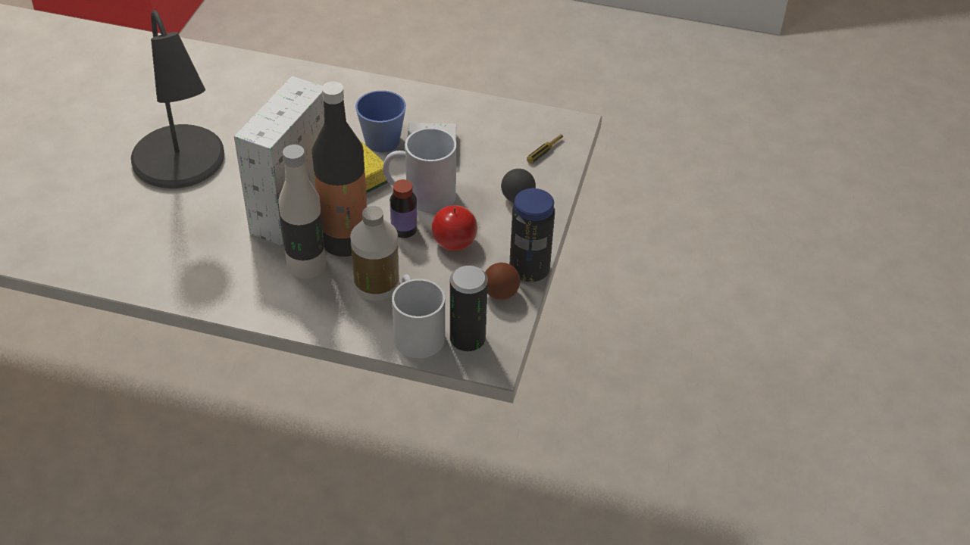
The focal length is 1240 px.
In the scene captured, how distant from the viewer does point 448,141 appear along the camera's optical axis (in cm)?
198.0

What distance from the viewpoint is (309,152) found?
191.7 centimetres

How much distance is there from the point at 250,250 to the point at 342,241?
5.90 inches

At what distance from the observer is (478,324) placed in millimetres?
1761

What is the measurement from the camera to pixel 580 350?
2796 millimetres

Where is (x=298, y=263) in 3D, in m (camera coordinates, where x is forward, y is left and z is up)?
(1.873, 0.283, 0.013)

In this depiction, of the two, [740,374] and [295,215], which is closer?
[295,215]

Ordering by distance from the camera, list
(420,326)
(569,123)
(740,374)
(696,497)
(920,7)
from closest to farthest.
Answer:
(420,326) → (569,123) → (696,497) → (740,374) → (920,7)

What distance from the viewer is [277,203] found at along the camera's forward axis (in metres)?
1.876

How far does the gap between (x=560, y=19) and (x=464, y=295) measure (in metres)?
2.140

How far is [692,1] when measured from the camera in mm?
3647

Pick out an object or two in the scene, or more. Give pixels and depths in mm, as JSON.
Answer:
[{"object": "jar", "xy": [532, 234], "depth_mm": 1820}, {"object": "bottle", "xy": [403, 209], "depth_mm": 1916}]

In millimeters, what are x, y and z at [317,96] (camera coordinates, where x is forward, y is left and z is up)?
(1882, 254, 268)

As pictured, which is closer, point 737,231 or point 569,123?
point 569,123

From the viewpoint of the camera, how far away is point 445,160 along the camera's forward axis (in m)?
1.933

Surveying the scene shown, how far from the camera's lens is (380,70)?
137.45 inches

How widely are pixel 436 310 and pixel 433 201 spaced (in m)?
0.300

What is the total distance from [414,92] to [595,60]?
4.692 feet
